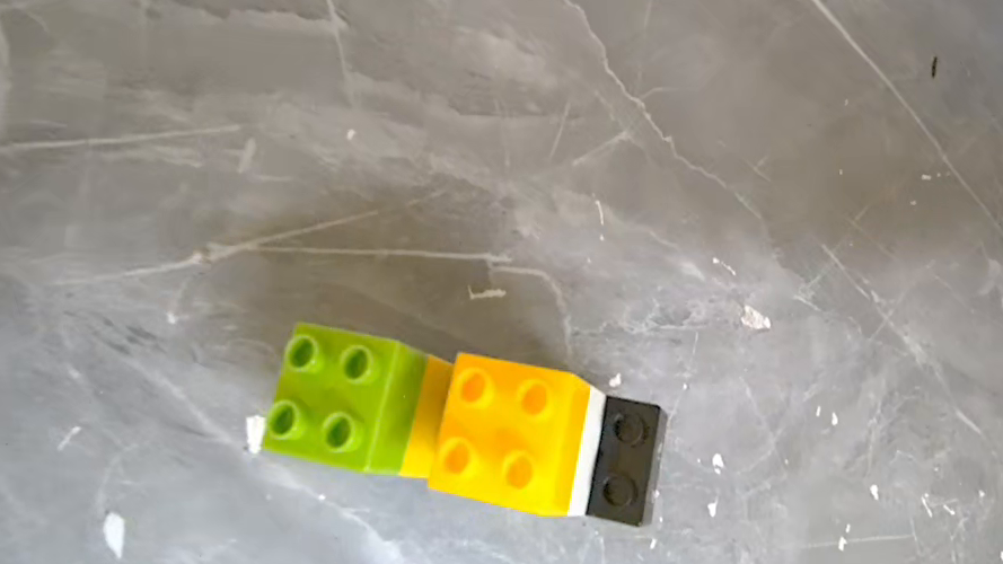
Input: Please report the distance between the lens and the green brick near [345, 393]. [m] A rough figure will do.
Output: That's 0.19 metres.
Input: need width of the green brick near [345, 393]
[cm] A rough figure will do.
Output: I'd put it at 4 centimetres.
